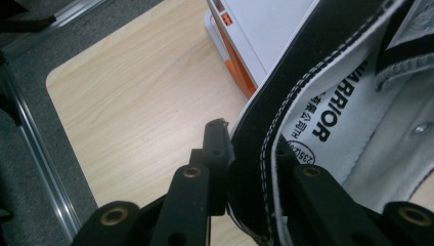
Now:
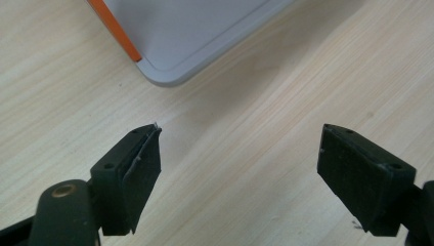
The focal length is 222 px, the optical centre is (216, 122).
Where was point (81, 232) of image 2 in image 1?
on the gripper
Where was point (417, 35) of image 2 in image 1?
out of view
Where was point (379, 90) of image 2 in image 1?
out of view
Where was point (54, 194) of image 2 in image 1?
on the gripper
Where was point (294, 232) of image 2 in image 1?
out of view
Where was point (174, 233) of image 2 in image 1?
out of view
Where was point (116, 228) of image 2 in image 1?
on the gripper
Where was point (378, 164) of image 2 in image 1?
on the gripper
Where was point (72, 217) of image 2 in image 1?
on the gripper
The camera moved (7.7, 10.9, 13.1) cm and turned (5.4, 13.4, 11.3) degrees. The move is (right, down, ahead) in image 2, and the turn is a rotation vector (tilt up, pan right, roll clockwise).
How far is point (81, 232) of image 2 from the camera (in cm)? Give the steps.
In image 1: it moves with the camera, so can't triangulate
Depth by eye ≈ 5.0 cm
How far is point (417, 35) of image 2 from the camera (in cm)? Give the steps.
In image 1: out of view, so can't triangulate
Depth by eye ≈ 21.7 cm
